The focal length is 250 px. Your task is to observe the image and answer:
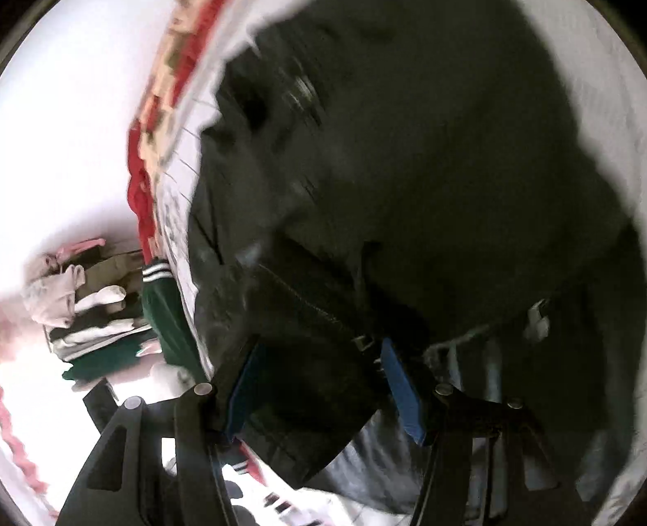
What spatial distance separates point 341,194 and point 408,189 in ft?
0.116

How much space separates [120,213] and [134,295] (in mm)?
568

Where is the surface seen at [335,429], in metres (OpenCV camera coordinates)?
(0.006, 0.086, 0.111)

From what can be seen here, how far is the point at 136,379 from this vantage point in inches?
48.67

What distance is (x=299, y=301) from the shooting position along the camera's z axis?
12.4 cm

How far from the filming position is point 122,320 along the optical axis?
49.22 inches

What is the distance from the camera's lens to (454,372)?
0.101 meters

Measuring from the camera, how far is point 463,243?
0.086 metres

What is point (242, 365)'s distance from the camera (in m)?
0.087

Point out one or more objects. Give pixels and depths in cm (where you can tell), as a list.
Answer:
- jacket (427, 159)
- zippered black fabric (307, 365): 12.1 cm

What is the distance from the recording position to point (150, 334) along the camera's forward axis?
138.5 cm

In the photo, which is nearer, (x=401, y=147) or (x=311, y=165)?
(x=401, y=147)

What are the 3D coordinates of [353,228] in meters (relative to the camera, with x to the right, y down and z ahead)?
(0.014, -0.017, 0.119)

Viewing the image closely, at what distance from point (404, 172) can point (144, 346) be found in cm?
186.4

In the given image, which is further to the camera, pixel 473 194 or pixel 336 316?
pixel 336 316

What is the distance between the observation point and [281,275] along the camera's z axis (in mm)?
130

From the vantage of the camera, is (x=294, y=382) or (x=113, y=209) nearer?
(x=294, y=382)

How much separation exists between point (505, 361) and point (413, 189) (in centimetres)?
8.3
